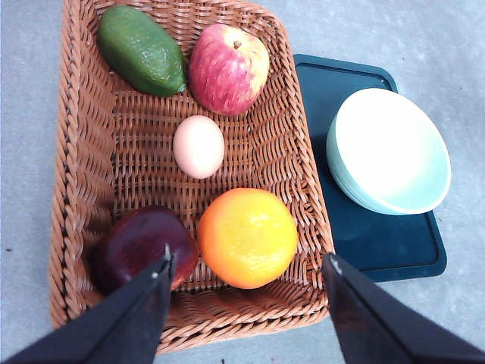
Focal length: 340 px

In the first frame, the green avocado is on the left.
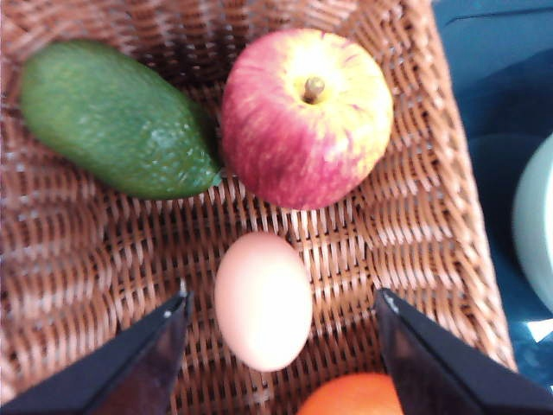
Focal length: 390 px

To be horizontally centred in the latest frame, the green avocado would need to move right.
